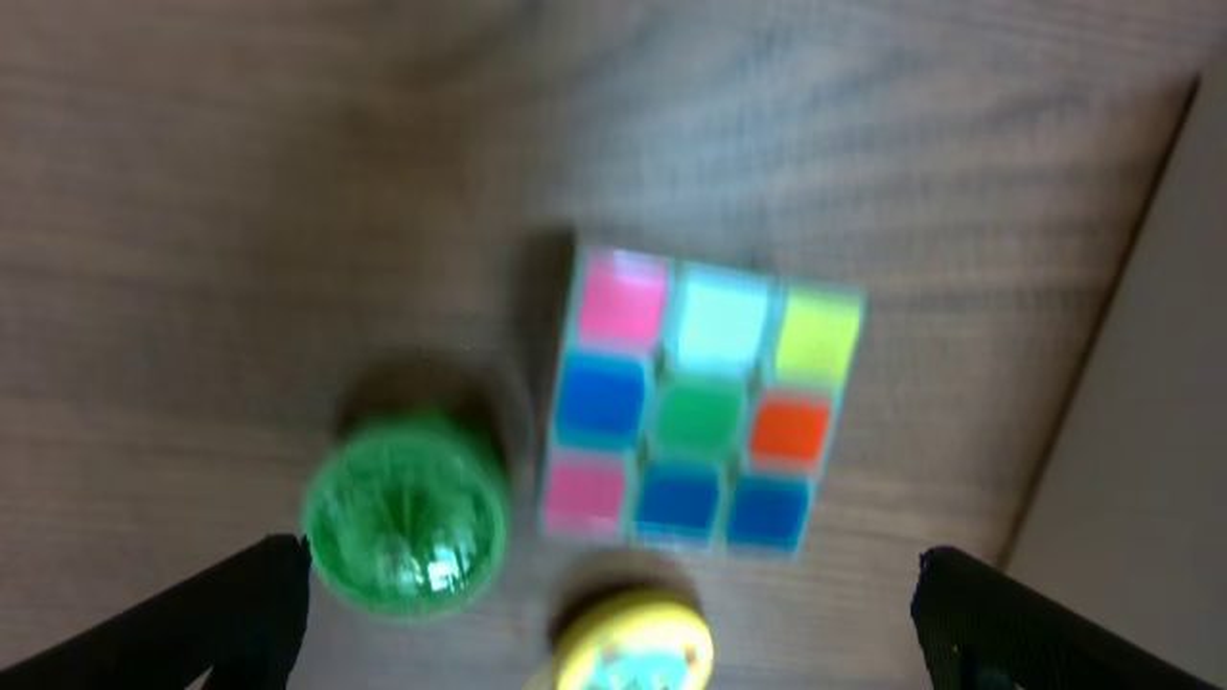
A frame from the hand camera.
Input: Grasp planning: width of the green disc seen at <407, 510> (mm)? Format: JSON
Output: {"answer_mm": 50}
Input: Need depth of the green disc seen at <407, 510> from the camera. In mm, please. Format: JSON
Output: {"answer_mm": 154}
